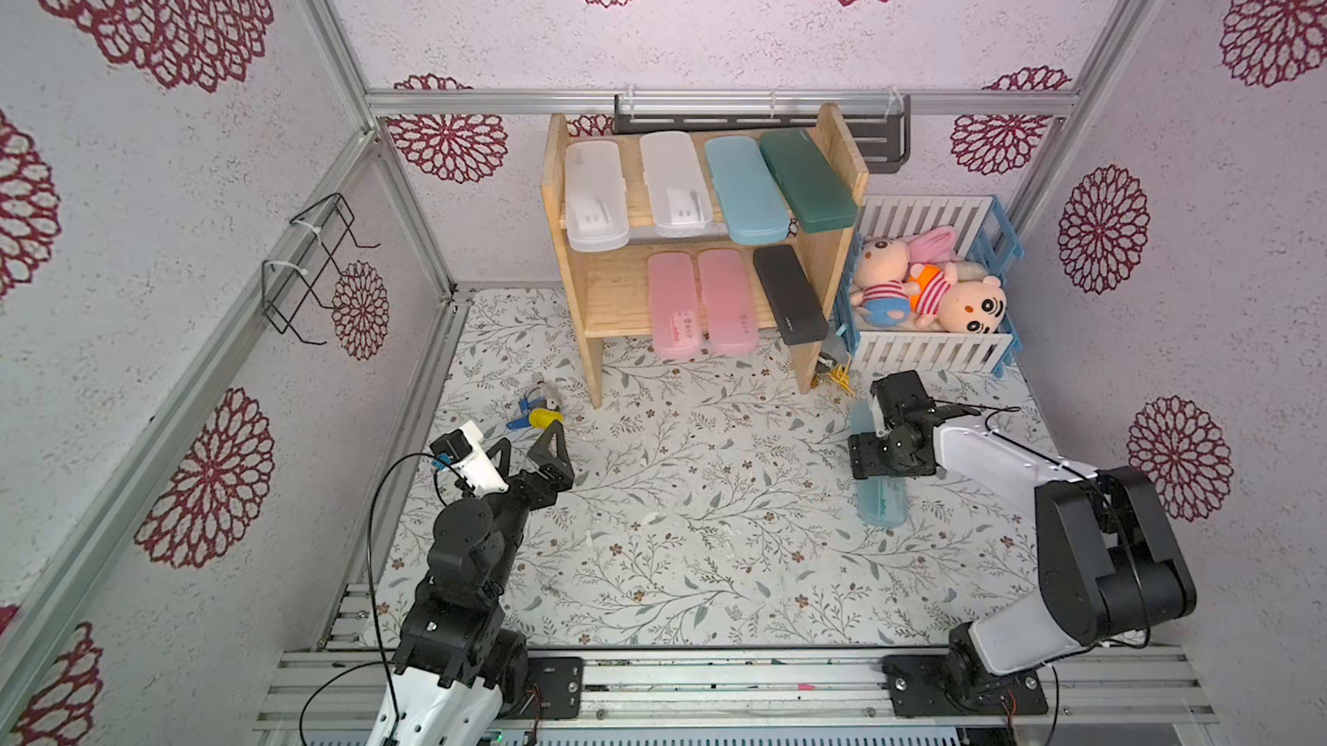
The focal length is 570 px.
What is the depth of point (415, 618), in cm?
56.3
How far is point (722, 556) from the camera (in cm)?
87.1
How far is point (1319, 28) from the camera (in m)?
0.61
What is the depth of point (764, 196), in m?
0.72
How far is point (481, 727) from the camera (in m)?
0.63
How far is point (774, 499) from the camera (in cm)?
93.4
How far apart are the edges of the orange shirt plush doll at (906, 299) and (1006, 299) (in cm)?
16.7
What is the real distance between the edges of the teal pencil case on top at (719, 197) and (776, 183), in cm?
8.0
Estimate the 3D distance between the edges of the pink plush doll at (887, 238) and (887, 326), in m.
0.17
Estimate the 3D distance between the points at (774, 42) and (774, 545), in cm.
79.2
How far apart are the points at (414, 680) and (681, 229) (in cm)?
53.9
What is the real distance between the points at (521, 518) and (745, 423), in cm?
47.3
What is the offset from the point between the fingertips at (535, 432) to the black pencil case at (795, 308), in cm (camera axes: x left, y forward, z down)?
-37.1, 13.6, -17.2
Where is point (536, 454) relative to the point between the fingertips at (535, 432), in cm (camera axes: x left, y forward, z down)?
-2.8, -9.7, 0.8
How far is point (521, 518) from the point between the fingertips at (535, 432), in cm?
12.8
